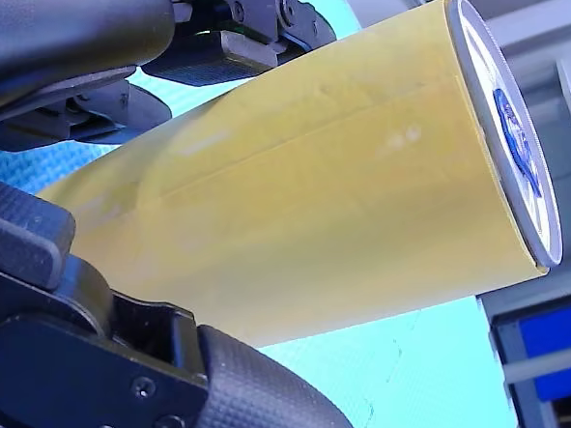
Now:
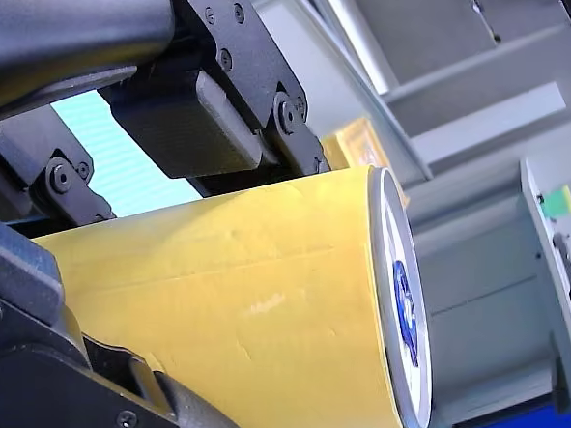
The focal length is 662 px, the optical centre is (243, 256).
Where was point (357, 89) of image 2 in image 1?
out of view
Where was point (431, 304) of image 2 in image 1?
hidden
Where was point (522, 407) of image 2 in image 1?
[559, 302]
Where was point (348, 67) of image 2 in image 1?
out of view
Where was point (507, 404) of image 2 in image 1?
[545, 298]
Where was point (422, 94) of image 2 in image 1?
out of view
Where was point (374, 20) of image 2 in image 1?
out of view
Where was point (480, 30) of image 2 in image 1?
out of view
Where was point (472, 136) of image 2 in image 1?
[509, 35]
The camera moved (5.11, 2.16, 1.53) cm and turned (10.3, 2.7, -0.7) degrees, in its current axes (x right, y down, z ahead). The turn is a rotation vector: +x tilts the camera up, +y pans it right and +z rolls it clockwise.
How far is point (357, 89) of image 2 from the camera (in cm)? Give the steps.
Match in image 1: out of view, so can't triangulate
Estimated depth ≈ 183.3 cm
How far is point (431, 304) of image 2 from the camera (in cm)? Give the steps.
Match in image 1: hidden, so can't triangulate
Estimated depth ≈ 221.6 cm
